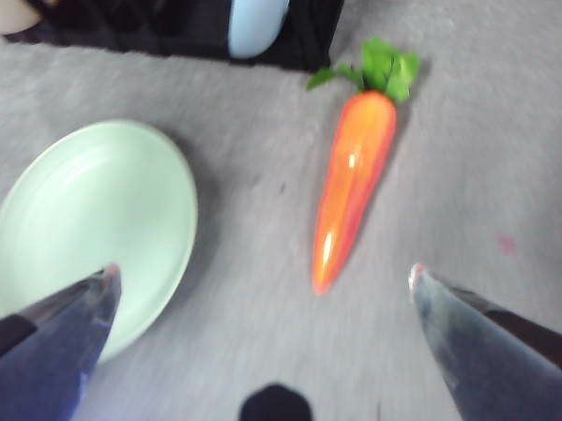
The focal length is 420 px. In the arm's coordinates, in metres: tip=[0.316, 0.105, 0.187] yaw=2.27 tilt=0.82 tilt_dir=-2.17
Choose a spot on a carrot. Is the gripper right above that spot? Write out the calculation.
Carrot: pixel (350, 186)
Spot straight below the gripper: (337, 331)
Offset right in the picture ≈ 0.018 m
Offset up in the picture ≈ 0.092 m
Picture right, in the arm's axes = (cos(yaw), sin(yaw)) = (cos(2.27), sin(2.27)) = (-0.644, 0.765)
Picture up, in the arm's axes = (-sin(yaw), cos(yaw)) = (-0.765, -0.644)
Move = offset right × picture right + offset up × picture up = 0.018 × (-0.644, 0.765) + 0.092 × (-0.765, -0.644) = (-0.082, -0.045) m
Goal = tip + move = (0.316, 0.105) + (-0.082, -0.045) = (0.234, 0.060) m
Length of the move = √((-0.082)² + (-0.045)²) = 0.094 m
Lined up (within 0.02 m)? 0.094 ≥ 0.02, so no
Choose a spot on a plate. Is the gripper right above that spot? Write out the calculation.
Plate: pixel (93, 229)
Spot straight below the gripper: (337, 331)
Offset right in the picture ≈ -0.212 m
Offset up in the picture ≈ 0.091 m
Picture right, in the arm's axes = (cos(yaw), sin(yaw)) = (cos(2.27), sin(2.27)) = (-0.644, 0.765)
Picture up, in the arm's axes = (-sin(yaw), cos(yaw)) = (-0.765, -0.644)
Move = offset right × picture right + offset up × picture up = -0.212 × (-0.644, 0.765) + 0.091 × (-0.765, -0.644) = (0.067, -0.221) m
Goal = tip + move = (0.316, 0.105) + (0.067, -0.221) = (0.383, -0.116) m
Length of the move = √(0.067² + (-0.221)²) = 0.231 m
Lined up (within 0.02 m)? 0.231 ≥ 0.02, so no
